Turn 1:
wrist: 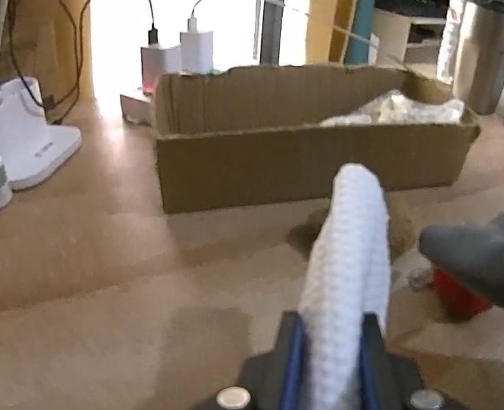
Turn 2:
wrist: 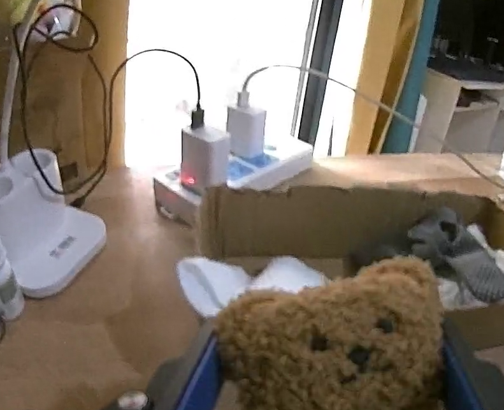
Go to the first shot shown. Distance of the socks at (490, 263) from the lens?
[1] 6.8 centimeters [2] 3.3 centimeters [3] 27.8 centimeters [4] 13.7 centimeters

4

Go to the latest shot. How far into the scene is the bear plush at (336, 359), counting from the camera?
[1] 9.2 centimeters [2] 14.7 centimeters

1

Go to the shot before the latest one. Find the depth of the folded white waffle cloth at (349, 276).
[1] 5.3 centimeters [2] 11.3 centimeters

2

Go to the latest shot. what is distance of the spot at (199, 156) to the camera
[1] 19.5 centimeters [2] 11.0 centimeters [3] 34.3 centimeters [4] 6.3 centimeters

3

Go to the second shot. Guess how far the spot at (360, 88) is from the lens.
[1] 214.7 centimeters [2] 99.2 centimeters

2

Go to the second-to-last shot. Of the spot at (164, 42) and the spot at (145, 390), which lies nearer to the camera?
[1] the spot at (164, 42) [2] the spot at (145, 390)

2

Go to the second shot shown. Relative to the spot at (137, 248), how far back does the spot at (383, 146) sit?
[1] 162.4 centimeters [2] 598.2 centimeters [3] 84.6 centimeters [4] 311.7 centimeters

3

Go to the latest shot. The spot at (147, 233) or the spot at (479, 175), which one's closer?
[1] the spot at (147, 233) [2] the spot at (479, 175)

1

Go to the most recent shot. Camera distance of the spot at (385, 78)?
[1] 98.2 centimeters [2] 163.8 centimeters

1

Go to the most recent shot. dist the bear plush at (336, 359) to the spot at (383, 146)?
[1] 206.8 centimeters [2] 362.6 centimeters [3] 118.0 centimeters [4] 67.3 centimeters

3

